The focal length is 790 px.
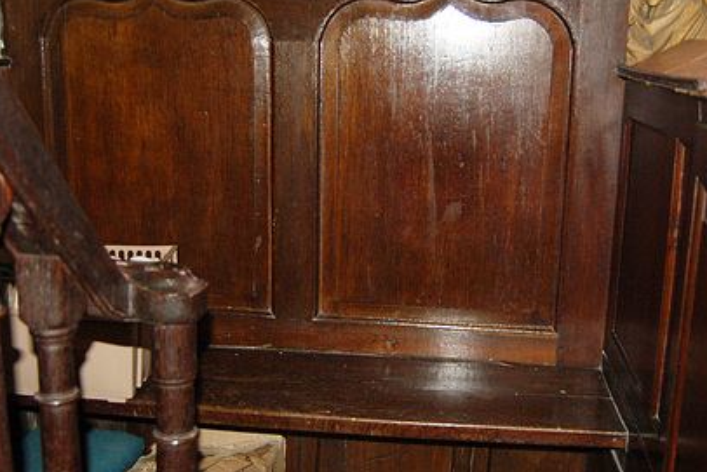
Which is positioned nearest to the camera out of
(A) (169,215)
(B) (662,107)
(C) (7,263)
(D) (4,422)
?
(D) (4,422)

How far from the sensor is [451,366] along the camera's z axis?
1951 millimetres

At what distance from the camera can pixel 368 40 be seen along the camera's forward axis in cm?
186

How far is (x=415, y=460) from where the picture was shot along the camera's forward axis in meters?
2.16

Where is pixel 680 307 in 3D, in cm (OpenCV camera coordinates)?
(53, 11, 127)

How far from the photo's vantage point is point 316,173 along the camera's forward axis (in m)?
1.93

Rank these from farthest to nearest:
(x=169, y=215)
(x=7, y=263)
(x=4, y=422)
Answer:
(x=169, y=215)
(x=7, y=263)
(x=4, y=422)

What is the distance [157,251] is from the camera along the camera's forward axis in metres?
1.83

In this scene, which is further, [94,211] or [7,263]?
[94,211]

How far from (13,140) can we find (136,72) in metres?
1.32

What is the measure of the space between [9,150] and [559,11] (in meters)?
1.40

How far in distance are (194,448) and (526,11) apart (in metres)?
1.25

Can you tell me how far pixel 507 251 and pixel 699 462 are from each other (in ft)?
2.82

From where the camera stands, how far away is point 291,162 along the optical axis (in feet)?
6.36

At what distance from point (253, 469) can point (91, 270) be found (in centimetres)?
129

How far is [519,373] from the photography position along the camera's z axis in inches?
75.4

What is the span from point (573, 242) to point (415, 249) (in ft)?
1.25

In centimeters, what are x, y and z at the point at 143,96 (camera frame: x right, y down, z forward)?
(-53, -35, 195)

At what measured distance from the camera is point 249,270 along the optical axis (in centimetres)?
202

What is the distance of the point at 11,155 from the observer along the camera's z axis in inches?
27.4

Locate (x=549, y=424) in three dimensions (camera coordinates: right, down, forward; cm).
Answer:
(42, 40, 168)

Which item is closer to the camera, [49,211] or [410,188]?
[49,211]

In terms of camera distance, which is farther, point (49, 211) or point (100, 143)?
point (100, 143)
